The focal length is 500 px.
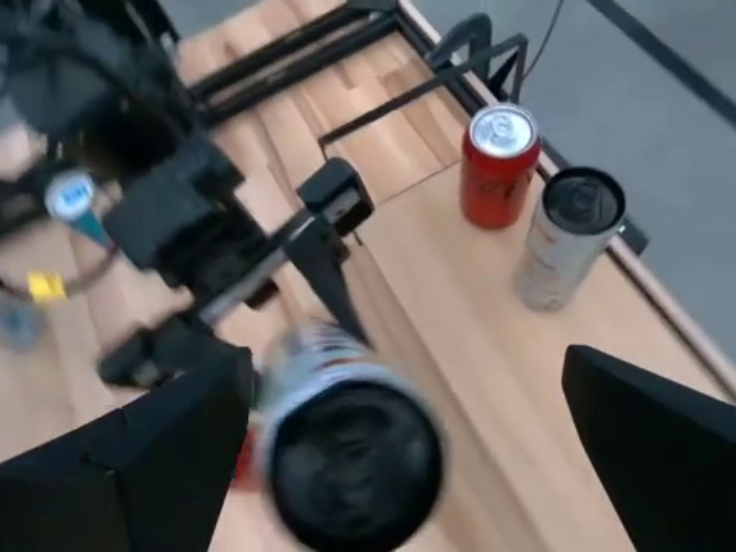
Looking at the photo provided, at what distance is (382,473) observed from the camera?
142 millimetres

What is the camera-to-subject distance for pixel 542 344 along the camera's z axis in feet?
1.510

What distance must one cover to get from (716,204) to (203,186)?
163.2cm

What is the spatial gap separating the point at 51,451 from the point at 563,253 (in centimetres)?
34.9

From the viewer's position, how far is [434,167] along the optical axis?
60.4 cm

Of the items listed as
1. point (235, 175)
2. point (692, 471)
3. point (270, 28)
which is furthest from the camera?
point (270, 28)

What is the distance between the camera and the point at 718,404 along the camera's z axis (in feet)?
0.253

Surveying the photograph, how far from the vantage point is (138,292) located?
1.968ft

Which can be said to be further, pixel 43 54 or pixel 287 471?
pixel 43 54

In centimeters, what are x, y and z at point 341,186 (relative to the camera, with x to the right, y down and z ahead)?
(-1.5, -4.9, 27.3)

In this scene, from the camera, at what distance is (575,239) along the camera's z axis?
1.107 ft

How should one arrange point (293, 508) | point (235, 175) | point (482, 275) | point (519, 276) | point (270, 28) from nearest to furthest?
point (293, 508)
point (235, 175)
point (519, 276)
point (482, 275)
point (270, 28)

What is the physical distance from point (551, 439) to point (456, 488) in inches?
3.97

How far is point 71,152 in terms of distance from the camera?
0.253 meters

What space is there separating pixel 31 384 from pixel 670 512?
2.188 feet

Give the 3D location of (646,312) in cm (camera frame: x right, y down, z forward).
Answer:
(25.5, 3.3, 45.7)

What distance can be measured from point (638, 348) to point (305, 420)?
401 mm

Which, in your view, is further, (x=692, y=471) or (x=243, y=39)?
(x=243, y=39)

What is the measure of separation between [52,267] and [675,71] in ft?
6.096

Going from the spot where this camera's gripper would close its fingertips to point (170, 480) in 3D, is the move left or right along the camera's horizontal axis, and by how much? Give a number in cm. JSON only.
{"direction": "left", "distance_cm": 3.9}

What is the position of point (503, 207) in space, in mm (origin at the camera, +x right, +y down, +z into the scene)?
(126, -63, 465)

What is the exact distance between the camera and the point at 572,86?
5.499 feet

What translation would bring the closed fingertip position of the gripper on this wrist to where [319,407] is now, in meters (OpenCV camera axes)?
(-0.024, 0.018, 0.032)

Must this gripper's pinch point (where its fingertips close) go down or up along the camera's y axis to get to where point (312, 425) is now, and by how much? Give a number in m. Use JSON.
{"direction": "down", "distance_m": 0.023}

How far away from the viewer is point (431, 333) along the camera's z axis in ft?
1.571

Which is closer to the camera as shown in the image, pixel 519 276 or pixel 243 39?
pixel 519 276

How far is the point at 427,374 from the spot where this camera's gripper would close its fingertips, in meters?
0.410
